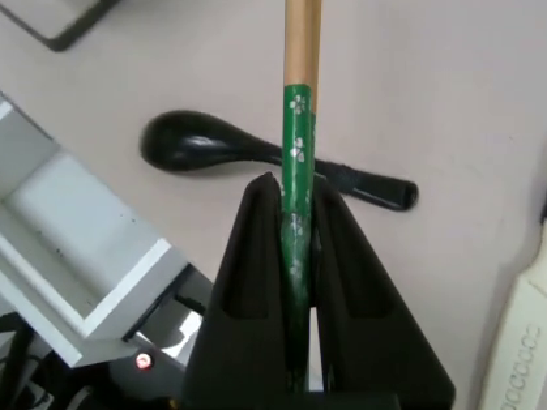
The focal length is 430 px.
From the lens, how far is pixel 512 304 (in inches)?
8.82

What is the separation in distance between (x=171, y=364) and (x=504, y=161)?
650mm

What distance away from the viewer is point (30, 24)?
0.275 m

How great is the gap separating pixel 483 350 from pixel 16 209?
27.15 inches

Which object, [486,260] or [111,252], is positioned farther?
[111,252]

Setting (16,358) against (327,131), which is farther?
(16,358)

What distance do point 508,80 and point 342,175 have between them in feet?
0.438

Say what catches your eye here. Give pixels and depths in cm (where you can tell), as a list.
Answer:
- black spoon (225, 149): 22.9 cm
- white drawer (42, 227): 65.5 cm
- wooden chopstick (300, 56)
- cream-white utensil (535, 307): 22.2 cm

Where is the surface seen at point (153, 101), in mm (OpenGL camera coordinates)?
(-77, 65, -263)

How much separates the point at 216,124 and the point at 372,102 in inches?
3.98

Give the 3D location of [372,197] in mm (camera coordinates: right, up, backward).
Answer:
(55, 4, -242)

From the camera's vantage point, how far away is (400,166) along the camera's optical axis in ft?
0.834

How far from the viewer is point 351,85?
269mm

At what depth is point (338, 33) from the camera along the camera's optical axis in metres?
0.281

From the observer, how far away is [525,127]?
265mm

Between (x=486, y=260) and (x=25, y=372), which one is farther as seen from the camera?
(x=25, y=372)

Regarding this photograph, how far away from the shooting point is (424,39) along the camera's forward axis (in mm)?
282

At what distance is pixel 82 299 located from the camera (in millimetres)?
561
